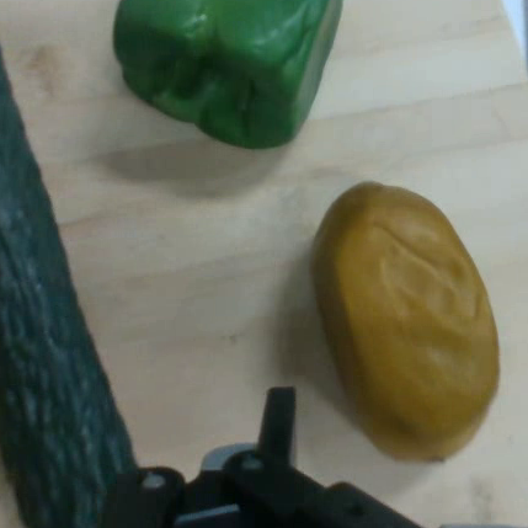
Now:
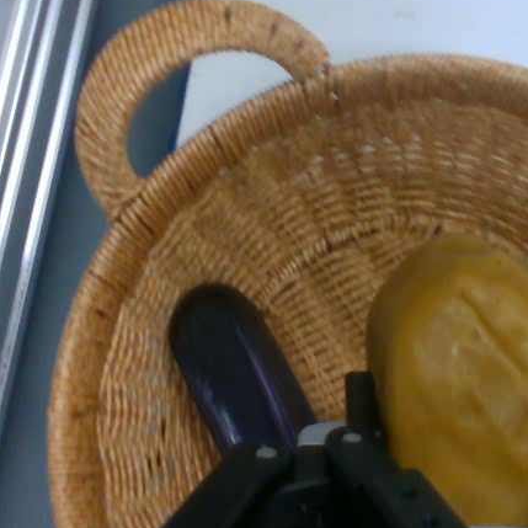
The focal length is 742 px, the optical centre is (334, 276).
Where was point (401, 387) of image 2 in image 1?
moved
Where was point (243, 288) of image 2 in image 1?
out of view
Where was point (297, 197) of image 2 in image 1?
out of view
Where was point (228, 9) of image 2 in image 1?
out of view
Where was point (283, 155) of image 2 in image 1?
out of view
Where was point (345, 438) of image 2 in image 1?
on the gripper
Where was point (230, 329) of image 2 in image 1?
out of view
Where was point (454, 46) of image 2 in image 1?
out of view
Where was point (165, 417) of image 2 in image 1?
out of view
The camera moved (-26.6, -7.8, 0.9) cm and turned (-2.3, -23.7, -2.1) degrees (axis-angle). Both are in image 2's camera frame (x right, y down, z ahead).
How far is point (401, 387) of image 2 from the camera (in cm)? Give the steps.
In image 1: it moved, so can't triangulate
Depth by eye ~ 14.6 cm
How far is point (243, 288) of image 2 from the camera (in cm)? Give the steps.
In image 1: out of view, so can't triangulate
Depth by eye ~ 35.3 cm
